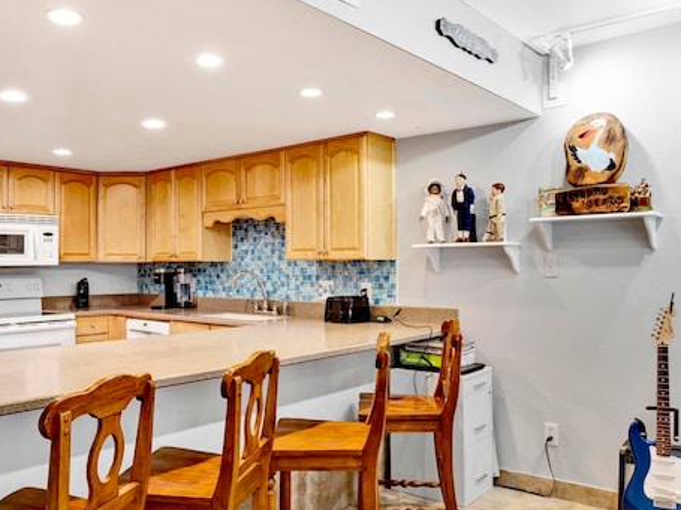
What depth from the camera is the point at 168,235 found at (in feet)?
16.8

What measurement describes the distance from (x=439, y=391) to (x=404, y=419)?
30 centimetres

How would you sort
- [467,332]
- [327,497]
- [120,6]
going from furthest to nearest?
1. [467,332]
2. [327,497]
3. [120,6]

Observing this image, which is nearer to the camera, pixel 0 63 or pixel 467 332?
pixel 0 63

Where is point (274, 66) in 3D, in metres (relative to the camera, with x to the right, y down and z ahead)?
(-0.27, -0.78, 2.56)

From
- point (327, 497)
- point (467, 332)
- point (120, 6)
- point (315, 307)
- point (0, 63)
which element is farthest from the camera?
point (315, 307)

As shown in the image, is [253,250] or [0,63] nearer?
[0,63]

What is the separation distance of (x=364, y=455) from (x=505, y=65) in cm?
204

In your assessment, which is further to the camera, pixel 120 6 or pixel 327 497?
pixel 327 497

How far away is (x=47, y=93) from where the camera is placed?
9.36 ft

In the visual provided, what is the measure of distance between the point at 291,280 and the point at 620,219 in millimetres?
2297

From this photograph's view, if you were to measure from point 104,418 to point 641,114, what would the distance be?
289 cm

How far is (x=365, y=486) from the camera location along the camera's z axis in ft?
7.05

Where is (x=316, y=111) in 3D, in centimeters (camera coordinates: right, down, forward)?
(-13, -76, 330)

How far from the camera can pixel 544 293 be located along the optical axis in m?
3.42

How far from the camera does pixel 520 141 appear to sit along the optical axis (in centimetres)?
352

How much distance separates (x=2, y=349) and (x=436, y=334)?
3036mm

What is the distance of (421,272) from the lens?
3.89 metres

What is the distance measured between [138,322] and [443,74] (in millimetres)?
3250

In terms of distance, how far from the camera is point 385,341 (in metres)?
2.15

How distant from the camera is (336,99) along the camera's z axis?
121 inches

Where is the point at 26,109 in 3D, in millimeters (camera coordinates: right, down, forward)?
(-1626, -751, 3135)

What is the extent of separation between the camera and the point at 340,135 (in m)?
3.89
